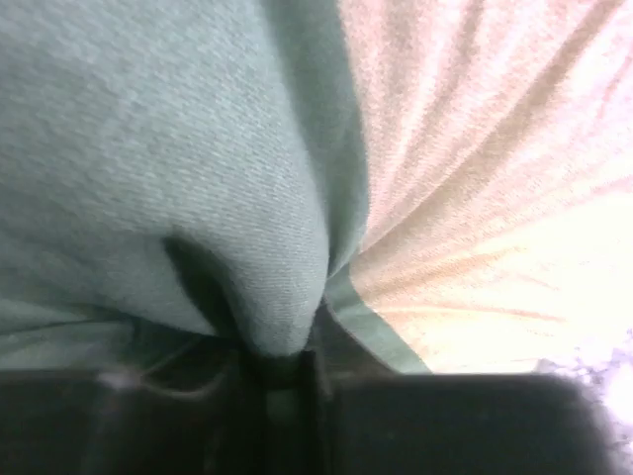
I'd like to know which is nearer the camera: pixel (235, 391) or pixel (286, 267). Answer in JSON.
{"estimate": "pixel (235, 391)"}
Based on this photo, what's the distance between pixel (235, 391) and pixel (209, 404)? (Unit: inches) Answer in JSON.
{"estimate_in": 0.8}
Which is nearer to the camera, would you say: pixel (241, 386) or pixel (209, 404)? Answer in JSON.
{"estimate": "pixel (209, 404)"}
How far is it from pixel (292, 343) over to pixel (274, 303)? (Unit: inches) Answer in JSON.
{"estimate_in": 0.4}
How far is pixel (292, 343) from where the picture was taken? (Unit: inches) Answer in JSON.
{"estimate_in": 3.9}
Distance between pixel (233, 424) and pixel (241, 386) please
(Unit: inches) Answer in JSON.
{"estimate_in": 0.3}
